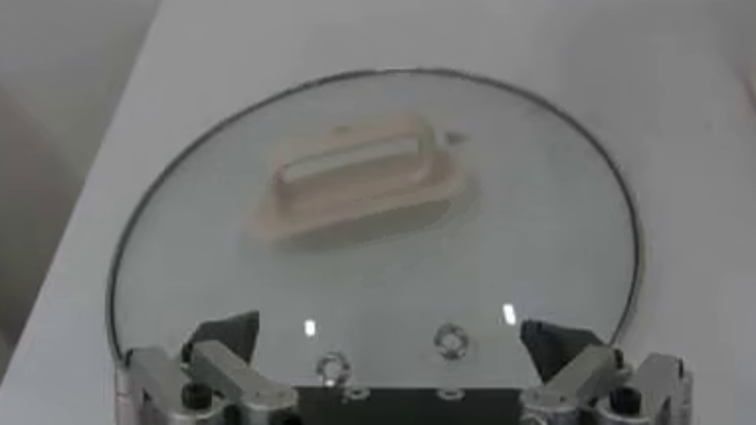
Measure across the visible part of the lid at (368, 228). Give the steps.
True size ≈ 28.4 cm
Edge pixels: (127, 228), (638, 228)
Size in pixels = 638 - 127 = 511 px
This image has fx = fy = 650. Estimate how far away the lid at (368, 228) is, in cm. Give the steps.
Distance = focal length × true size / size in pixels = 650 × 28.4 / 511 = 36.1 cm
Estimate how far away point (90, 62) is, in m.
0.663
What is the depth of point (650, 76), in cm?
41.4
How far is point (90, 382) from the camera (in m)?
0.322
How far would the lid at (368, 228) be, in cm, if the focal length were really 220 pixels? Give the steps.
Distance = focal length × true size / size in pixels = 220 × 28.4 / 511 = 12.2 cm
